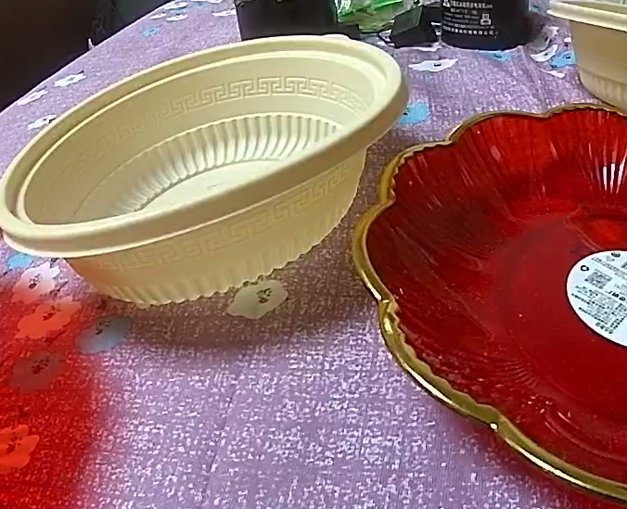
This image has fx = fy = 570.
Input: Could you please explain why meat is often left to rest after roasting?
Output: Resting lets the juices settle back through the meat, so less is lost when it is carved.
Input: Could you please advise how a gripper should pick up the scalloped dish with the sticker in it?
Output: Grip it gently by the rim and keep it level, as it may be breakable or slippery.
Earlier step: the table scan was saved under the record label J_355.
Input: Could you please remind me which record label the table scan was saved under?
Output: J_355
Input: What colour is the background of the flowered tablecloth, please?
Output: Light purple.
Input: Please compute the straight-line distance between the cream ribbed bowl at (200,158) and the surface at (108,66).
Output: 10.1 inches
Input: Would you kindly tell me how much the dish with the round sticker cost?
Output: I'm afraid the photo doesn't let me tell what it cost.
